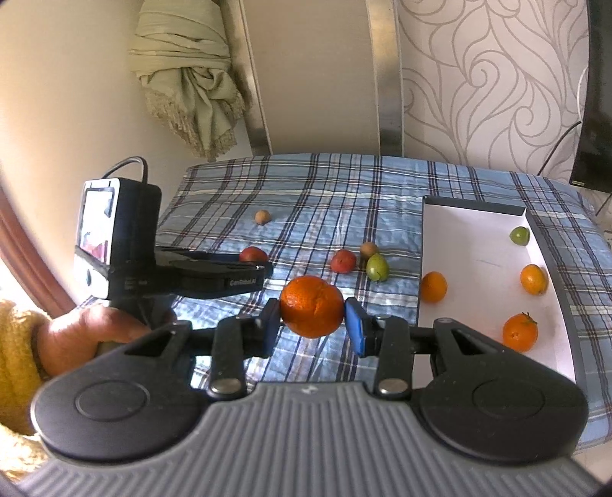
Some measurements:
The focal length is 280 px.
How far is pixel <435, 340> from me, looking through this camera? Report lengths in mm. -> 77
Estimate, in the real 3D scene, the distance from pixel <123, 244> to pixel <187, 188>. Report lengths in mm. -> 513
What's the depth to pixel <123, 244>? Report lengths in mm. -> 143
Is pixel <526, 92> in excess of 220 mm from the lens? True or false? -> true
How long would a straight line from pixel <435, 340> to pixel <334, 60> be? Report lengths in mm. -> 614
